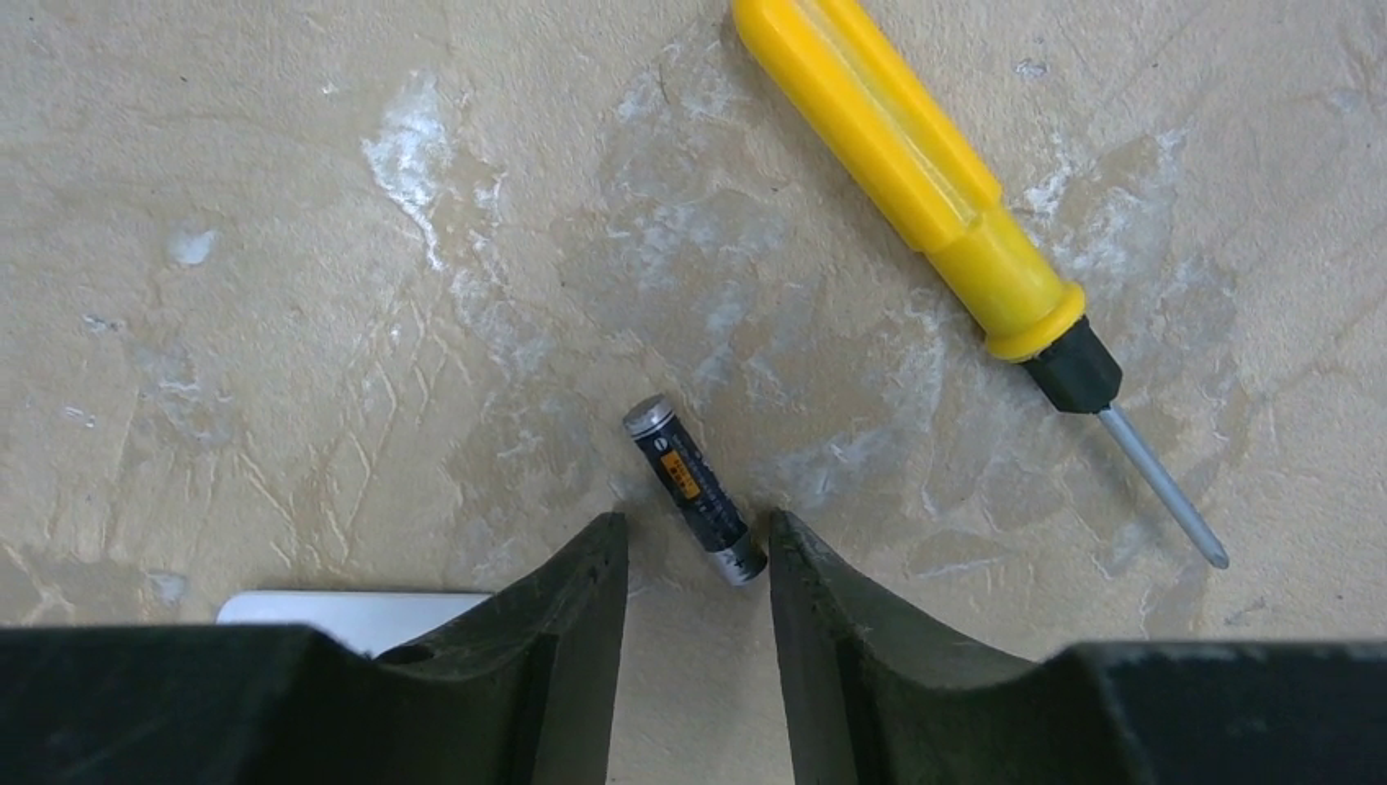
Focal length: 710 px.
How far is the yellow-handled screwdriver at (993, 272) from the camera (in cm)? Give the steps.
Real span ~ 1.5 cm
Edges: (960, 299), (1031, 242)
Span in the image = sqrt((1031 - 960)**2 + (299 - 242)**2) = 91 px
Depth = focal length * real span / span in the image = 710 * 1.5 / 91 = 11.7 cm
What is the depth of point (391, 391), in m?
0.144
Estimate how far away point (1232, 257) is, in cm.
13.8
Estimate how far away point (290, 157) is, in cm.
13.2
